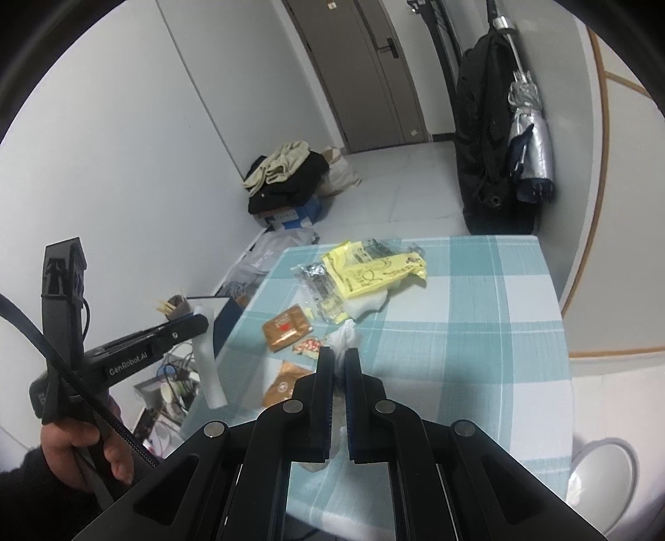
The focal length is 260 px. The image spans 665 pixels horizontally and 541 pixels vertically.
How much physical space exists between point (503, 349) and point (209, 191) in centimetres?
133.1

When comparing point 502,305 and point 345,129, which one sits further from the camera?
point 345,129

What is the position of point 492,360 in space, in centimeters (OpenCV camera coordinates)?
(15.1, 7.0, 21.2)

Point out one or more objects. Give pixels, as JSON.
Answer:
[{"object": "crumpled white tissue", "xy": [344, 337]}]

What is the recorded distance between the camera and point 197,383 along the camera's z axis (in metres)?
0.736

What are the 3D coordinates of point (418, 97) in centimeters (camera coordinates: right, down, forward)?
(71.6, -170.6, 172.7)

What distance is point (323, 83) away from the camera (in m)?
1.867

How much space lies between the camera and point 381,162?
1.903 meters

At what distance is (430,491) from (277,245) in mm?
1168

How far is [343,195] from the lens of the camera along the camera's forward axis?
1630 mm

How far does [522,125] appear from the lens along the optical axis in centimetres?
25.0

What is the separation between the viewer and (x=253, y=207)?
1268 mm

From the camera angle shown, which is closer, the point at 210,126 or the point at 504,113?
the point at 504,113

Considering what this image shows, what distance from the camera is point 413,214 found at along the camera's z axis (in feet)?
3.971

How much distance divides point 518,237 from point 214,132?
1.433 m

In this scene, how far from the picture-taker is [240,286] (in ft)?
3.423

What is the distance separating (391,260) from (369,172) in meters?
1.734

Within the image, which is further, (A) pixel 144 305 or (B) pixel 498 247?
(A) pixel 144 305
